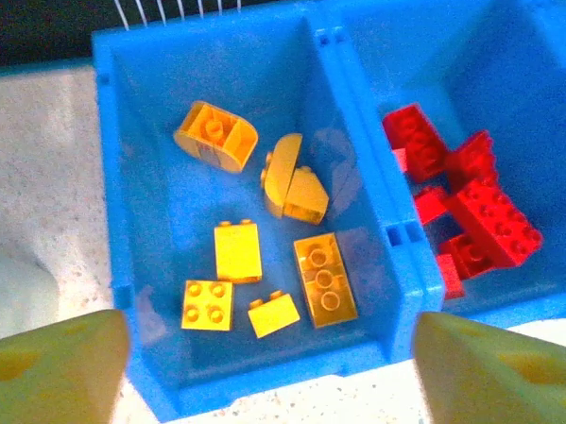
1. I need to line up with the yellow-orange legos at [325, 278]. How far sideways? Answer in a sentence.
The lateral offset of the yellow-orange legos at [325, 278] from the gripper fingertips is 41 mm right.
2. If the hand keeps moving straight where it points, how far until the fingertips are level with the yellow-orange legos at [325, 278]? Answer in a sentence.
Only counting the approach direction, the yellow-orange legos at [325, 278] is forward of the fingertip plane by 147 mm.
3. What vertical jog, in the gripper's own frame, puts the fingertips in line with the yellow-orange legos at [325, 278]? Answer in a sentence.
In the gripper's own frame, the vertical correction needed to align with the yellow-orange legos at [325, 278] is 103 mm down.
